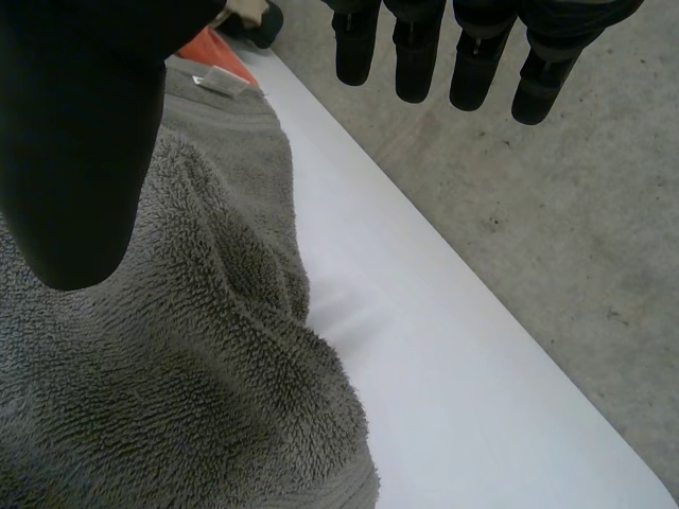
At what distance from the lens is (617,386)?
58.4 centimetres

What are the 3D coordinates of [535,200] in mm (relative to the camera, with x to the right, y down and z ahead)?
(291, -73, 607)

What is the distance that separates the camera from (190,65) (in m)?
0.462

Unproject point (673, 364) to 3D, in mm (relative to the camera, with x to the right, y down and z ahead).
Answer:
(447, 150, 548)

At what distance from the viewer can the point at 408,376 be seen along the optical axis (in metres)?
0.341

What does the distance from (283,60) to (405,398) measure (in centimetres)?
69.0

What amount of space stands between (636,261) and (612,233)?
0.151 feet

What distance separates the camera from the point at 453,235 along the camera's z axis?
2.213 ft

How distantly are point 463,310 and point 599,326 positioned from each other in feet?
0.748

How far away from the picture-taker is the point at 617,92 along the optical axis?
0.539 meters

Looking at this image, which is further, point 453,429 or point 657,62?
point 657,62

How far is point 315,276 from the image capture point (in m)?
0.353

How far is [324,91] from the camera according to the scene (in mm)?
759

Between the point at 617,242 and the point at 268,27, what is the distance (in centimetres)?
63.7

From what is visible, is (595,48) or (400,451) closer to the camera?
(400,451)

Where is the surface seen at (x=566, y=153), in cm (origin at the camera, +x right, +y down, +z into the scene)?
(32.1, -13.6, 57.9)

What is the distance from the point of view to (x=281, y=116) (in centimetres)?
57.3

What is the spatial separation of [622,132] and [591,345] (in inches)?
11.65

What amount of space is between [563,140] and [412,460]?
0.498 metres

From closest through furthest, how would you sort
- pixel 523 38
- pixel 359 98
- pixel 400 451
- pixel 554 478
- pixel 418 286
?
1. pixel 400 451
2. pixel 554 478
3. pixel 418 286
4. pixel 523 38
5. pixel 359 98

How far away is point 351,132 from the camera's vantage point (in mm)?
743

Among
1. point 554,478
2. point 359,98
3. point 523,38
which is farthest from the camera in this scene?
point 359,98

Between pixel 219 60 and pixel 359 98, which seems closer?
pixel 219 60
